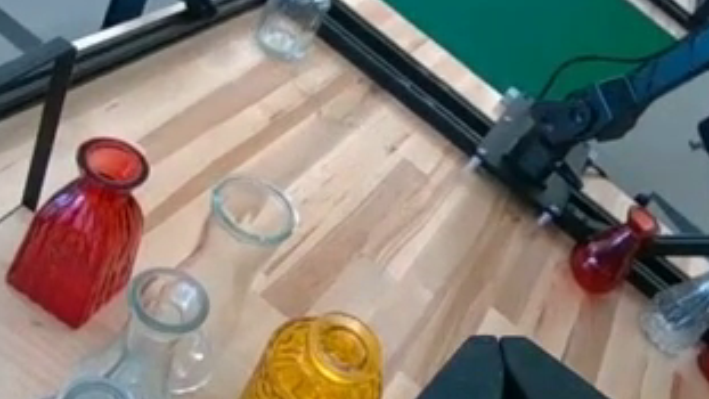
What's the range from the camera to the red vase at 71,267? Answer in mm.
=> 419 mm
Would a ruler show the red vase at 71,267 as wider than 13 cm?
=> no
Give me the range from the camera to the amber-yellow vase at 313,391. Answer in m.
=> 0.402 m
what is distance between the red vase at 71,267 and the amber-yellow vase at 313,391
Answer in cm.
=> 15.7 cm
